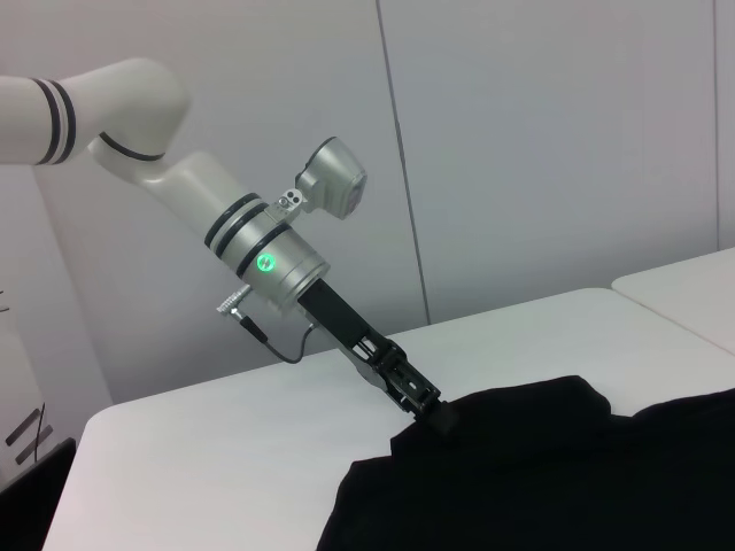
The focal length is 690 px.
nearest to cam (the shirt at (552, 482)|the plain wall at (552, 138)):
shirt
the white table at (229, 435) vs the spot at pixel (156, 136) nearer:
spot at pixel (156, 136)
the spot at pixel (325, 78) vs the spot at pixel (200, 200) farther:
spot at pixel (325, 78)
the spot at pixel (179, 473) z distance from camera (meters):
0.593
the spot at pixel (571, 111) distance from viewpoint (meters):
0.831
